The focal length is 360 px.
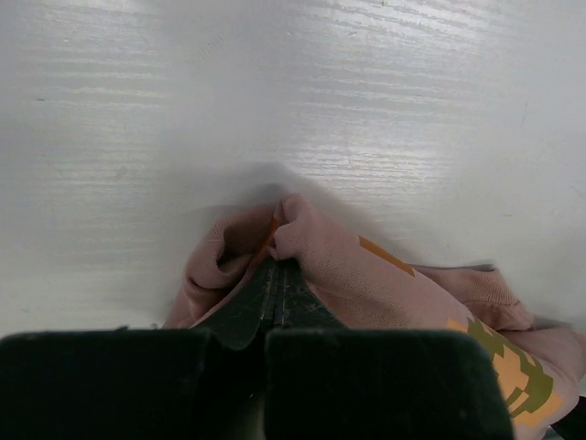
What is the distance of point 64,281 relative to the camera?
0.151 metres

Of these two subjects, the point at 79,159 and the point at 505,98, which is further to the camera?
the point at 505,98

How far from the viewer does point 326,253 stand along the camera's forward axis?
0.136m

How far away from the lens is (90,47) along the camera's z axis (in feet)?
0.369

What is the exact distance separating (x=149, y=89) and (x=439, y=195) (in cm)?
13.2

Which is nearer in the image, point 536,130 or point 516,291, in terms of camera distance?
point 536,130

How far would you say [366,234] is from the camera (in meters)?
0.172

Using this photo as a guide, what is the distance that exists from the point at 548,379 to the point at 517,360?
0.080ft

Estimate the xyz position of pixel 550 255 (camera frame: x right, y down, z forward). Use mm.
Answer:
(150, 18, 208)

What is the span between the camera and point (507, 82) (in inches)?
5.83

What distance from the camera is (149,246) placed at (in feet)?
0.495

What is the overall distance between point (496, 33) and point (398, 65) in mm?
41

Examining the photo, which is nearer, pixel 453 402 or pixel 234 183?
pixel 453 402

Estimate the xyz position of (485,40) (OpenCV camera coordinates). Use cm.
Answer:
(7.4, -7.1, 13.8)

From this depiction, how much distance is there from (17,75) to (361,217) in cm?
13.7

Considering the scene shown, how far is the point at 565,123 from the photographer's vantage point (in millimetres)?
164

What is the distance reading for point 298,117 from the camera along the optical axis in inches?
5.42
